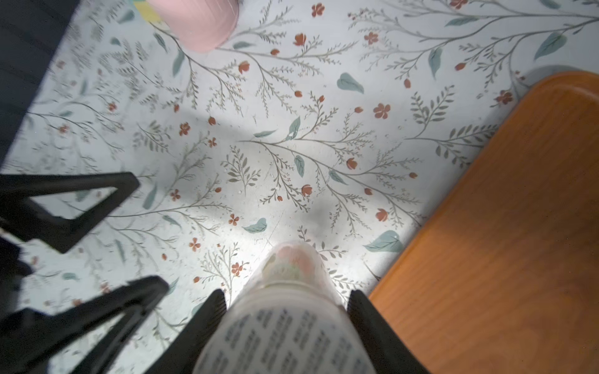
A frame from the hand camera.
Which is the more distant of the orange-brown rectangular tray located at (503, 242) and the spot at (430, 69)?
The spot at (430, 69).
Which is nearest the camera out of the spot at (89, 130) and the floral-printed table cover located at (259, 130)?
The floral-printed table cover located at (259, 130).
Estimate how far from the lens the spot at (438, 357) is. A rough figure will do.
18 centimetres.
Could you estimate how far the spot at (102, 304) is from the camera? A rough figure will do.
9 centimetres.
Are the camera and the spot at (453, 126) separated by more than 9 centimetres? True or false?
True.
